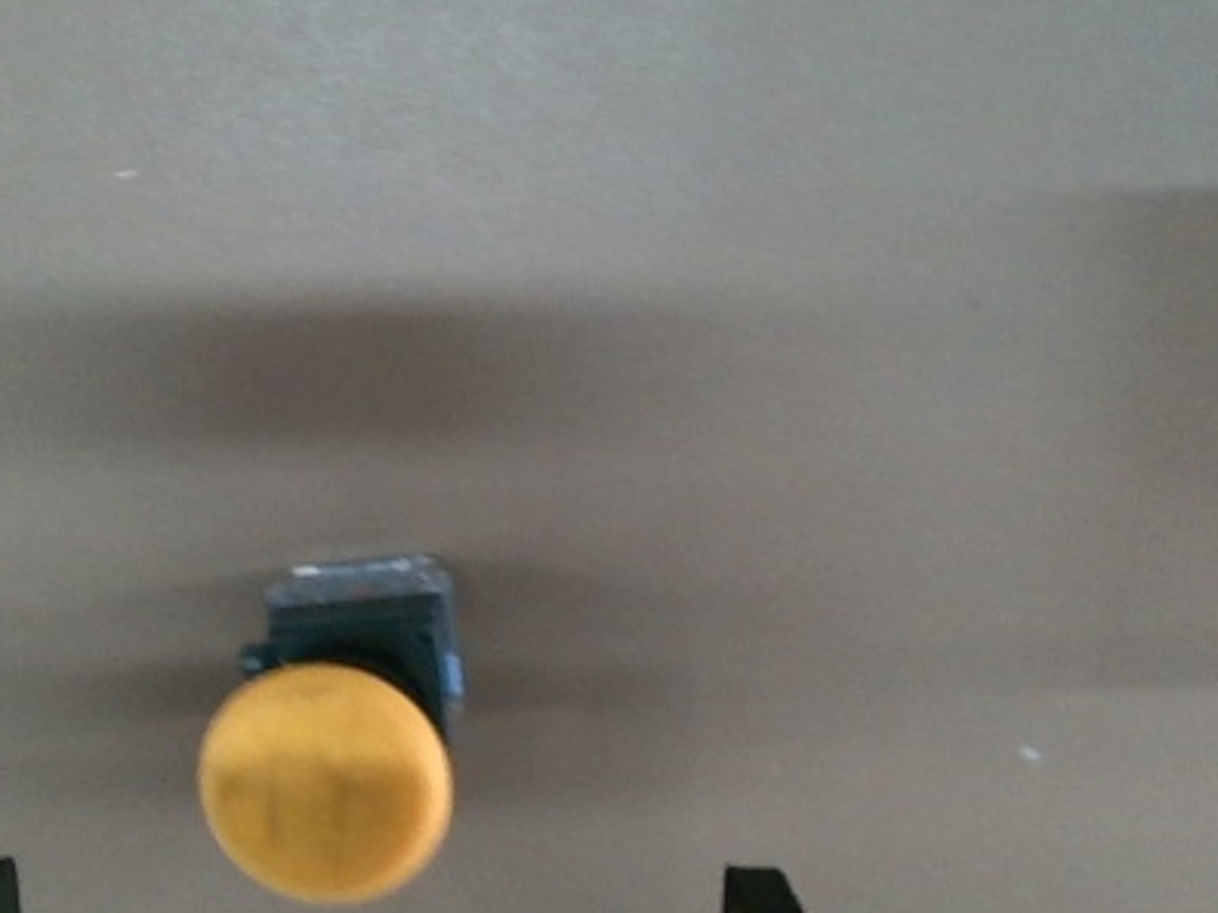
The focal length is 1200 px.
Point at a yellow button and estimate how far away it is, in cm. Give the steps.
Position in the image: (325, 775)
Opposite edges: (198, 783), (451, 783)
Size in pixels = 451 - 198 = 253 px
Physical size ≈ 3.9 cm
Depth = focal length × physical size / size in pixels = 1200 × 3.9 / 253 = 18.5 cm
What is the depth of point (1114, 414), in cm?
26.0
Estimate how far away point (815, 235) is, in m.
0.249
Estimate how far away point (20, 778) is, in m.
0.264
